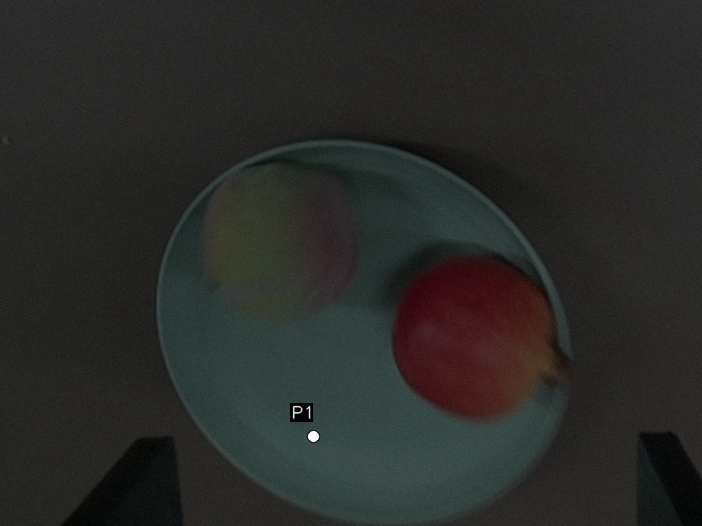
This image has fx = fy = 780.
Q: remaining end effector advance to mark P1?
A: 11.0 inches
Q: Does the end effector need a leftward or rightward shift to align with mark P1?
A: left
